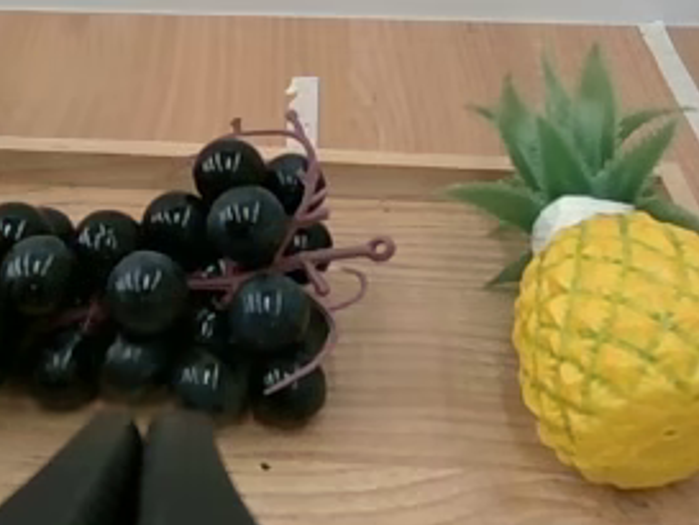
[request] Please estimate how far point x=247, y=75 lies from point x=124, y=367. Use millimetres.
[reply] 206 mm
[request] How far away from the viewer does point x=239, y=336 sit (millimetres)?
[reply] 256 mm
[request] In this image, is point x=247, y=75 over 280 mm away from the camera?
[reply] yes
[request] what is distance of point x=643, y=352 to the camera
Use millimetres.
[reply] 228 mm
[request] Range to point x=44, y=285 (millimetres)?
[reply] 247 mm
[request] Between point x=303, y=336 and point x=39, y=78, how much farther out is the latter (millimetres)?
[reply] 159 mm
